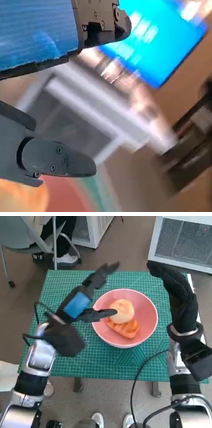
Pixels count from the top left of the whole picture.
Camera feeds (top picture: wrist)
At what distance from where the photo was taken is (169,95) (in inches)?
139.07

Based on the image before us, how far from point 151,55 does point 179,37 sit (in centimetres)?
15.2

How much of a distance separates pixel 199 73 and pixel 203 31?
235.0 centimetres

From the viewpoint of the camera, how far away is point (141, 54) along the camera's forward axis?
1206mm

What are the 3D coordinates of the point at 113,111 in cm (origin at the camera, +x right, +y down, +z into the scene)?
(3.1, 2.8, 111.8)

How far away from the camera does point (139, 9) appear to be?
3.660ft

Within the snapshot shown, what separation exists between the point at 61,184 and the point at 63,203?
2.4 centimetres

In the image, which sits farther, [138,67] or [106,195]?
[138,67]

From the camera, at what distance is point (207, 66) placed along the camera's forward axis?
3413 millimetres

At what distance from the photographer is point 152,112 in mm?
1400

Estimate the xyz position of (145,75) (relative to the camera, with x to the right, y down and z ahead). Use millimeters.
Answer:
(195, -153, 1261)

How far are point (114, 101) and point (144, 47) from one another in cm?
31.3

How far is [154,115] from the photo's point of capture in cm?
138.2

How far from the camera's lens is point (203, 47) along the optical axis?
346.6cm

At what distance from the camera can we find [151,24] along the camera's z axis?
1153mm

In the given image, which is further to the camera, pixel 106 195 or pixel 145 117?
pixel 145 117

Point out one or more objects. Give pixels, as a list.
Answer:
- bread (8, 203)
